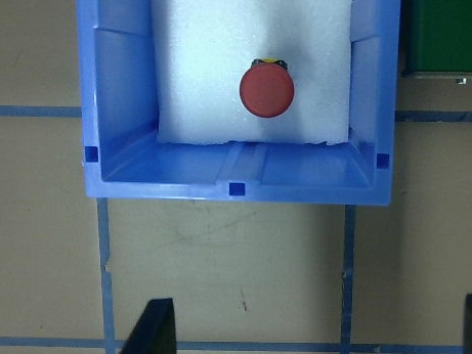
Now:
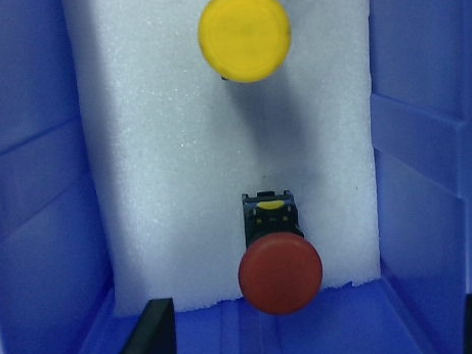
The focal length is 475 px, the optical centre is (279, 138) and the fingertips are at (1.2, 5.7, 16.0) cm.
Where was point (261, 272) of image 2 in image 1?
[253, 86]
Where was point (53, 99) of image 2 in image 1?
out of view
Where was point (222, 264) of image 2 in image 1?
[235, 114]
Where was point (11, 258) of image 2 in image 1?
[106, 46]
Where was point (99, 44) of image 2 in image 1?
out of view
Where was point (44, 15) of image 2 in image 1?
out of view
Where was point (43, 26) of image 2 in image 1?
out of view
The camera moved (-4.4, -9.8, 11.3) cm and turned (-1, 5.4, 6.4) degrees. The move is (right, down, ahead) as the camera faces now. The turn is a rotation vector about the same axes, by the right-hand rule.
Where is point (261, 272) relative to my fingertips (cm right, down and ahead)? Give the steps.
Match in image 1: (253, 86)
Lens distortion: small
Corrected for the turn = (253, 86) rotated by (1, -5.4, -6.4) degrees = (202, 83)
Disparity in y = 83 - 272 = -189 px
Pixels from centre = 83 - 138 = -55 px
Depth = (focal length * move down - pixels from centre * move ahead) / disparity = (475 * (-9.8) - (-55) * 11.3) / (-189) = (-4655 - (-621.5)) / (-189) = -4033.5 / (-189) = 21.3 cm
Right of the camera = (x - centre x) * depth / focal length = (261 - 279) * 21.3 / 475 = -0.8 cm
Down from the camera = (y - centre y) * depth / focal length = (272 - 138) * 21.3 / 475 = 6.0 cm
Offset = (right, down, depth) - fingertips = (-0.8, 6.0, 21.3) - (1.2, 5.7, 16.0) = (-2.0, 0.3, 5.3) cm
Between the fingers? no
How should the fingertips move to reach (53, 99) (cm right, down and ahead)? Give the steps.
Match in image 1: out of view, so can't triangulate
Depth ~ 23.8 cm
Right of the camera = (x - centre x) * depth / focal length = (53 - 279) * 23.8 / 475 = -11.3 cm
Down from the camera = (y - centre y) * depth / focal length = (99 - 138) * 23.8 / 475 = -2.0 cm
Offset = (right, down, depth) - fingertips = (-11.3, -2.0, 23.8) - (1.2, 5.7, 16.0) = (-12.5, -7.7, 7.8) cm
Between the fingers? no
